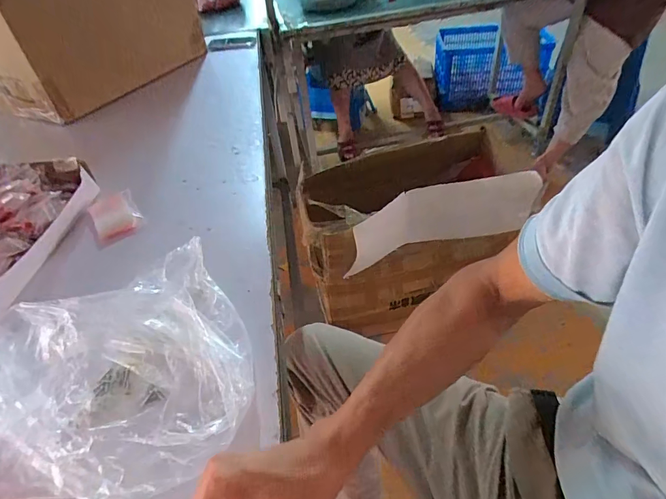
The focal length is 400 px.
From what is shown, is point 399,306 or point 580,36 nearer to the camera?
point 399,306

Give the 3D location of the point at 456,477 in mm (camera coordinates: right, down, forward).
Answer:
(136, 251, 444)

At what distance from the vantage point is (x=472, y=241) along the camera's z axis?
1.115 m

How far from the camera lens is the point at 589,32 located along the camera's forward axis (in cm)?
179.0

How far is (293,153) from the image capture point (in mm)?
2147

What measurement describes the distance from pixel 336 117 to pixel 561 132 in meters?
1.202

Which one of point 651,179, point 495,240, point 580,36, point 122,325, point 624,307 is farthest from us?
point 580,36

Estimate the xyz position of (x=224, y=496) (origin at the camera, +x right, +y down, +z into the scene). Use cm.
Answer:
(-6.7, 15.2, 24.8)

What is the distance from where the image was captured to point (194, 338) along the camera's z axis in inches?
16.62

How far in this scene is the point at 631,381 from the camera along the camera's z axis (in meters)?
0.289

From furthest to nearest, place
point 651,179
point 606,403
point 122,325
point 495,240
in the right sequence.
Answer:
point 495,240 > point 122,325 > point 606,403 > point 651,179

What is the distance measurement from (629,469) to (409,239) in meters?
0.747

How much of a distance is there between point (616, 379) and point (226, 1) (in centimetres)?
204.8

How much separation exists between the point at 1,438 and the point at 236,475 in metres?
0.187

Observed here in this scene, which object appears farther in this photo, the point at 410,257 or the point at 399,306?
the point at 399,306

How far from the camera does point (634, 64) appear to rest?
190.7 centimetres

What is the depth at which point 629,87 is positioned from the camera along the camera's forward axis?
1.871 metres

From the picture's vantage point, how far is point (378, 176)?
1290 mm

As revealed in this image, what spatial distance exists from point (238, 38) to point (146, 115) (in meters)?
0.422

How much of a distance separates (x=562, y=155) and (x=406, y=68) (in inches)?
39.57

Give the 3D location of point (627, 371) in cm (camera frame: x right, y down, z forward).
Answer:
(21.2, 8.8, 29.0)

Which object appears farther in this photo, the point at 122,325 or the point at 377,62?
the point at 377,62

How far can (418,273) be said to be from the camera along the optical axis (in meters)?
1.152
